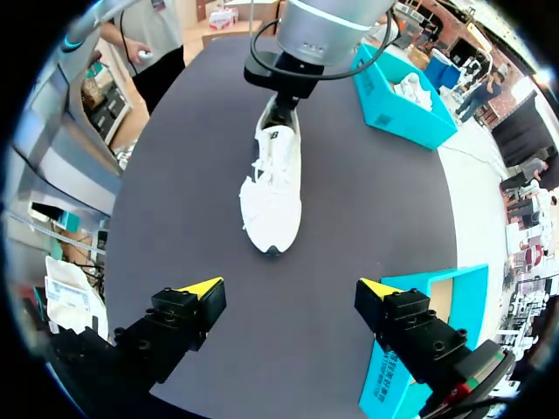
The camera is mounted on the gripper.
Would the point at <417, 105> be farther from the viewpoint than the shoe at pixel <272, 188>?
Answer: Yep
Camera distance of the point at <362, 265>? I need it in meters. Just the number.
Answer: 0.346
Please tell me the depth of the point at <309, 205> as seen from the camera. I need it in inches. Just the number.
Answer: 14.3
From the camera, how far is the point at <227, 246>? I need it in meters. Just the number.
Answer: 0.321
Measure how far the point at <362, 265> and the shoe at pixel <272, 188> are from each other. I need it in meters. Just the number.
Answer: 0.236
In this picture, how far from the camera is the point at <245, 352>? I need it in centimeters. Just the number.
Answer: 27.1
